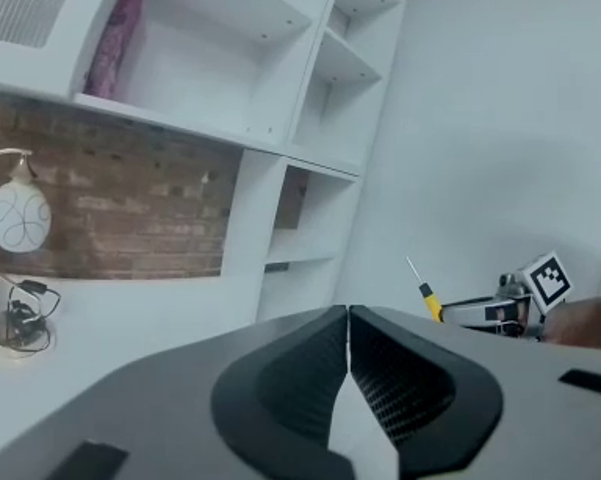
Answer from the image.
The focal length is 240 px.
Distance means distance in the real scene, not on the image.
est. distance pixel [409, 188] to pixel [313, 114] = 44.1 centimeters
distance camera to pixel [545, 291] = 21.7 centimeters
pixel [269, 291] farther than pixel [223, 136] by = 49.5 centimeters
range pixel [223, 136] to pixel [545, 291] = 59.0 centimeters
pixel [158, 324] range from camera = 64.6 centimeters
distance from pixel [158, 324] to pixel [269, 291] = 40.2 centimeters
